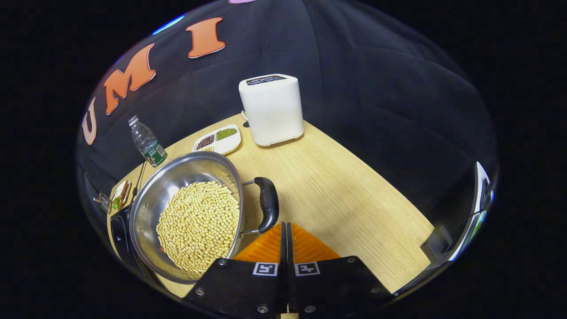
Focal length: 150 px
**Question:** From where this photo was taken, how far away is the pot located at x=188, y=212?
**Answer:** roughly 197 mm

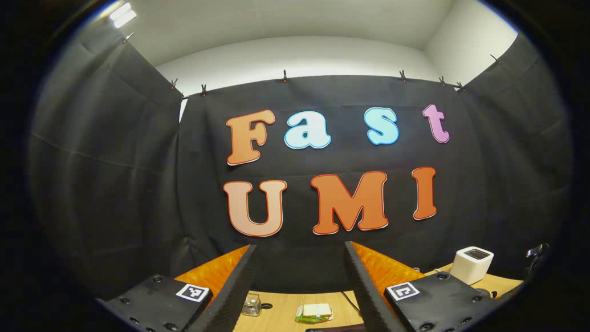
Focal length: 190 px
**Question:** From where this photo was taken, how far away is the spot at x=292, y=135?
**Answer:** roughly 952 mm

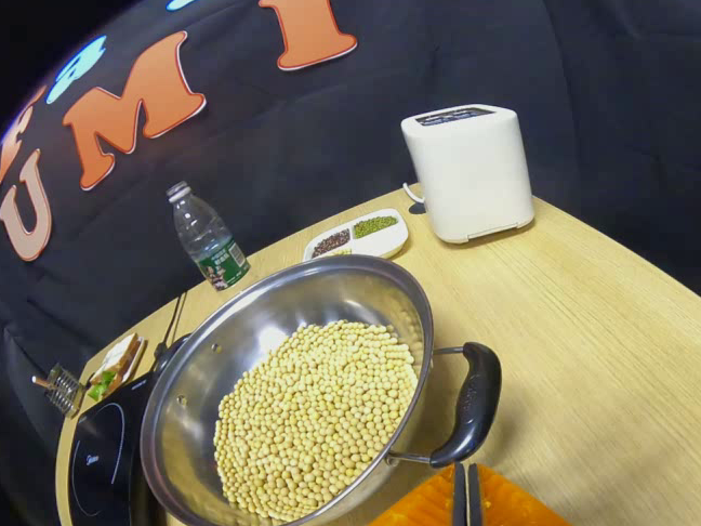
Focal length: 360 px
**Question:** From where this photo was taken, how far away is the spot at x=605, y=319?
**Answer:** roughly 201 mm

